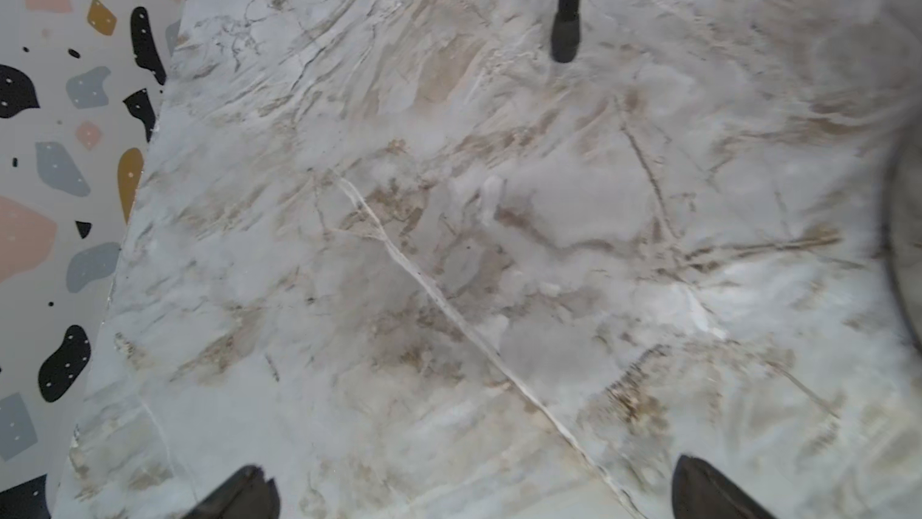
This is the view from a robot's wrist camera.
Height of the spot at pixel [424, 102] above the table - 0.0 cm.
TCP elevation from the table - 12.3 cm.
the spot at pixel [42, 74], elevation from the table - 3.0 cm.
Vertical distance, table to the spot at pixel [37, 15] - 4.2 cm.
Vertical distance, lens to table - 22.8 cm.
